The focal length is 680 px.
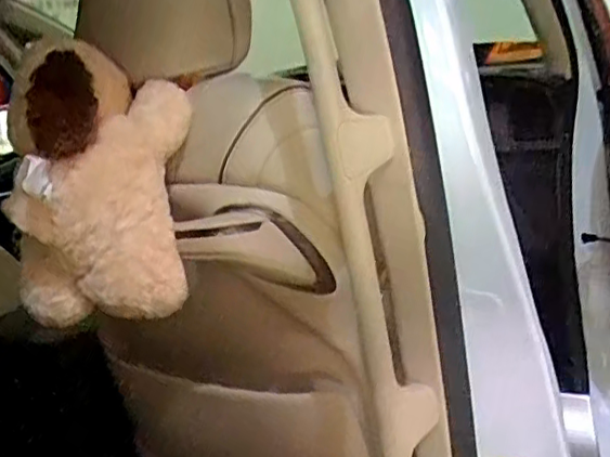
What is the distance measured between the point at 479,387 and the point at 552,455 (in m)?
0.111

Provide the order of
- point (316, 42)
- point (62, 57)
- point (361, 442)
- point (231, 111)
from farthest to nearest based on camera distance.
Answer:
point (361, 442) > point (231, 111) > point (62, 57) > point (316, 42)

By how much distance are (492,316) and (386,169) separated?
21.4 cm

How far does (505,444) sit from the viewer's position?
774 mm

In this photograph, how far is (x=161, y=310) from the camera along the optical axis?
678 mm

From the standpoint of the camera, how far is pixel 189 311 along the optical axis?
863mm

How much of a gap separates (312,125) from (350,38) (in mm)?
90

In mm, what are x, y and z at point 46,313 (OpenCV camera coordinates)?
(-279, 92, 720)

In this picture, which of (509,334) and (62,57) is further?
(509,334)

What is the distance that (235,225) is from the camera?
0.706m

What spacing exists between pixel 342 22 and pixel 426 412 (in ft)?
1.342

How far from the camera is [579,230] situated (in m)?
1.592

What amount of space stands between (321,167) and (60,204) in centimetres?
26.6

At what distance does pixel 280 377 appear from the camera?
0.914 metres

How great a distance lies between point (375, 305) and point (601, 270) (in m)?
1.328

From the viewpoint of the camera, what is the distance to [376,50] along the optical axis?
63.8cm

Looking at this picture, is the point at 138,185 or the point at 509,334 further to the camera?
the point at 509,334

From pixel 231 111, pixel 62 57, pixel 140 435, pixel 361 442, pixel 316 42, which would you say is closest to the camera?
pixel 316 42

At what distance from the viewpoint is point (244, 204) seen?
721mm

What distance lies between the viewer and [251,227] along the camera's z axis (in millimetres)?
709

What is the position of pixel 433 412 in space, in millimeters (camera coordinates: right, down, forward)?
(136, 195, 729)

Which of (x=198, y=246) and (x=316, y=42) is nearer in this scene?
(x=316, y=42)

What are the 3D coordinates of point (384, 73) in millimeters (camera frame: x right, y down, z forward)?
(71, -140, 619)
